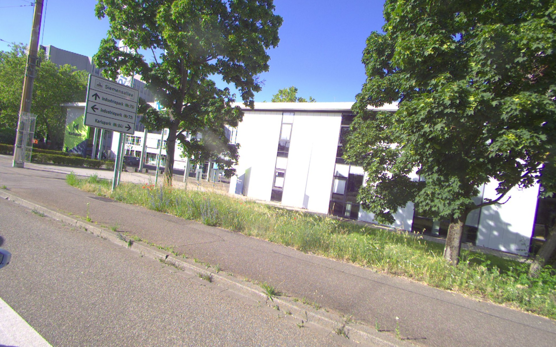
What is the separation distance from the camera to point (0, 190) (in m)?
8.81

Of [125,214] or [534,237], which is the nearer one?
[125,214]

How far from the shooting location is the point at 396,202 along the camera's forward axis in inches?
365

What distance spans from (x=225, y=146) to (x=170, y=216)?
6.83 meters

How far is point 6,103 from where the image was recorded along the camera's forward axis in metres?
41.7

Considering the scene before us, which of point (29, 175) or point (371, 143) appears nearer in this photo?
point (371, 143)

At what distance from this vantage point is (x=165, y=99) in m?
13.9

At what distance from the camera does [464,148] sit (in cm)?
698

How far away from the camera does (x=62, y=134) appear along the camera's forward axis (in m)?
48.9

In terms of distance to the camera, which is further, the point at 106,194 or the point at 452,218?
the point at 106,194

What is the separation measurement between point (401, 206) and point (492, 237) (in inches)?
461

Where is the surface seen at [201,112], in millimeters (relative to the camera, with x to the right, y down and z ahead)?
(-3616, -3101, 13277)

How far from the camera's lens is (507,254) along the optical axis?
51.9 feet

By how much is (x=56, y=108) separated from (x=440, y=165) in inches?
2149

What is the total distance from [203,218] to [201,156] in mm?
10661

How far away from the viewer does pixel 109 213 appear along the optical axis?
24.8 ft

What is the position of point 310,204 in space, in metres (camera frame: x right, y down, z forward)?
(2.49, 1.76, 22.98)

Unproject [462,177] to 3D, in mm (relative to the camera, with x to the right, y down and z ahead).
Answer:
(4147, -76, 6482)

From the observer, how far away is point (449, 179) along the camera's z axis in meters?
6.47

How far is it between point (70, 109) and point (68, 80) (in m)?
4.48

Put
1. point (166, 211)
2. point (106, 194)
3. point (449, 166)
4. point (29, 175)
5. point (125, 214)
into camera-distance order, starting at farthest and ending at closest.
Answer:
1. point (29, 175)
2. point (106, 194)
3. point (166, 211)
4. point (125, 214)
5. point (449, 166)

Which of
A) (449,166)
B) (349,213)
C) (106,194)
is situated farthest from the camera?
(349,213)

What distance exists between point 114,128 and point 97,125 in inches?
23.5
